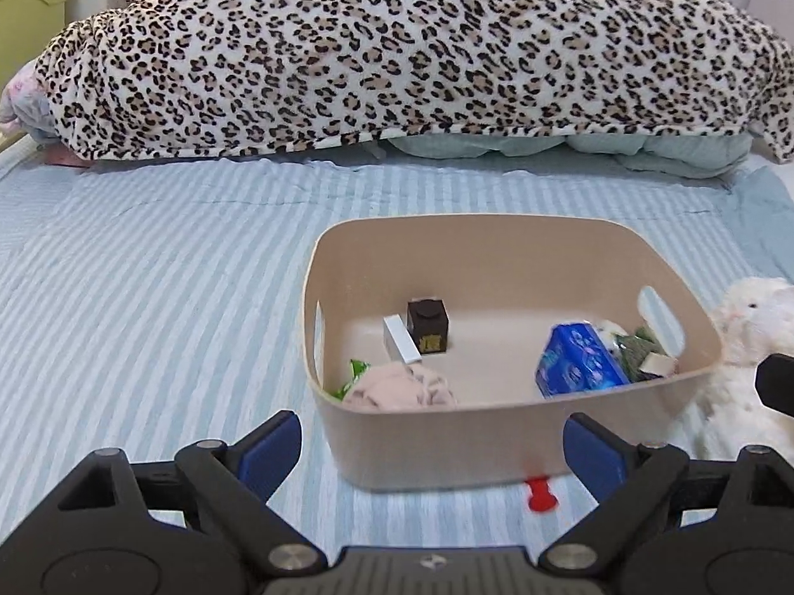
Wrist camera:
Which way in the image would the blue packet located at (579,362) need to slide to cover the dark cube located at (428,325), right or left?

left

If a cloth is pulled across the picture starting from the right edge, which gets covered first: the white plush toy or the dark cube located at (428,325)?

the white plush toy

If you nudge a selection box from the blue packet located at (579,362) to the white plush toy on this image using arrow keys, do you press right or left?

right

